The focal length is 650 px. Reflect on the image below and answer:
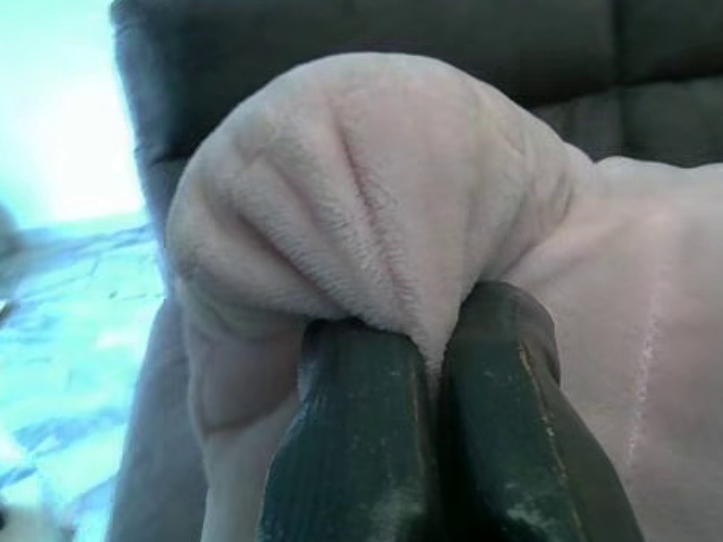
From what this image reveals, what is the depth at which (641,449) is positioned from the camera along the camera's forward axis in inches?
3.84

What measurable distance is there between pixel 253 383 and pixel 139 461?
0.49m

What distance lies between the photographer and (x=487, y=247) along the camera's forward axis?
0.09 meters

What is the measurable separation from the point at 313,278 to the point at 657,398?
0.194 ft

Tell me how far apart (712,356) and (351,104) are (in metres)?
0.07

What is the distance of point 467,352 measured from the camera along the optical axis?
2.88 inches

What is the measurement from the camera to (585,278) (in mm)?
111

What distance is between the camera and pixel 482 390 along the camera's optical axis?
0.219ft

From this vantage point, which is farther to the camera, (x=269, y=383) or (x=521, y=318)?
(x=269, y=383)

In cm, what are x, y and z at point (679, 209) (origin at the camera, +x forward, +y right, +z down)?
(12.3, 6.2, -1.2)

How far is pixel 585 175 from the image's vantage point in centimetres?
13.5

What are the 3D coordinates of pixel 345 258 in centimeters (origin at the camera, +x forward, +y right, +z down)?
(7.8, -0.2, -0.2)

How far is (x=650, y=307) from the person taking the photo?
10.7 cm

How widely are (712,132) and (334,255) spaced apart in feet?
3.44

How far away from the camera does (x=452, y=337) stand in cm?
7.8

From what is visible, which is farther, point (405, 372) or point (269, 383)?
point (269, 383)

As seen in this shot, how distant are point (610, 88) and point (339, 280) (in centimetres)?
98.9

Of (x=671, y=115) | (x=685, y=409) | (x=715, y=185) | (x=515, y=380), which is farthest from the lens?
(x=671, y=115)

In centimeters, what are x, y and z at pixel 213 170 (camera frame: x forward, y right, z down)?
(9.1, -2.1, -1.4)

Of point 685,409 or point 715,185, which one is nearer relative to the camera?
point 685,409

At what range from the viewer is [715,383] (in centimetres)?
9.8

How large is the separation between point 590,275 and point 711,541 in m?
0.04

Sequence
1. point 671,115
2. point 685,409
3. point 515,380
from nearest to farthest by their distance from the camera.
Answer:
1. point 515,380
2. point 685,409
3. point 671,115
